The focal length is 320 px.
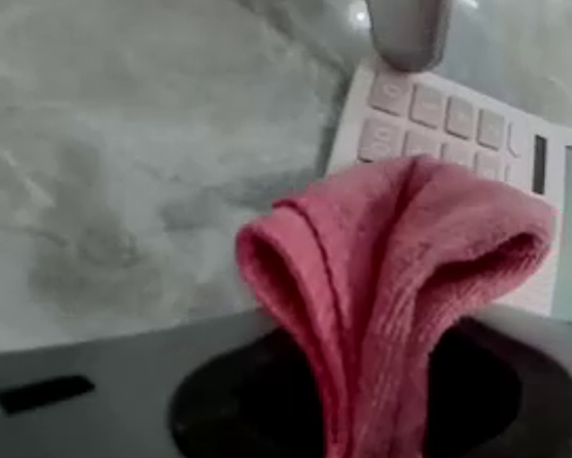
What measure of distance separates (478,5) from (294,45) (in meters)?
0.123

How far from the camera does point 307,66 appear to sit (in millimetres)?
117

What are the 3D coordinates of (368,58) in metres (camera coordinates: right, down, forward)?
(0.030, -0.068, 0.112)

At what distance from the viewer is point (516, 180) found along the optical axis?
4.62 inches

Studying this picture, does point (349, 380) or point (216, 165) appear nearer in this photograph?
point (349, 380)

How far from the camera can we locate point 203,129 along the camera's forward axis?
113 mm

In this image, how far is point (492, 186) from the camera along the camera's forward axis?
0.263ft

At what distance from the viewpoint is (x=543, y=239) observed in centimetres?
6.7

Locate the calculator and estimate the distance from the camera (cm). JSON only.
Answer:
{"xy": [528, 176], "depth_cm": 11.8}

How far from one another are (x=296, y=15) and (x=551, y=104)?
0.592ft

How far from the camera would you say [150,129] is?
10.9 cm

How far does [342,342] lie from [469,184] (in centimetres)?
5.8

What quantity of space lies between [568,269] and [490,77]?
0.114 metres

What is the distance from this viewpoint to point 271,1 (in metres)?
0.110

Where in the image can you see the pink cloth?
(397,239)

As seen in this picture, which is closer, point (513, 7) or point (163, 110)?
point (163, 110)

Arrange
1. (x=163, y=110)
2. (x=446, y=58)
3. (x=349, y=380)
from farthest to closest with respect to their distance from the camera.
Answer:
1. (x=446, y=58)
2. (x=163, y=110)
3. (x=349, y=380)

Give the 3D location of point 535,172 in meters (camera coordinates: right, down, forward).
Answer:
(0.115, -0.021, 0.118)

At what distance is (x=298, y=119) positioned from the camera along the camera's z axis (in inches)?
4.68
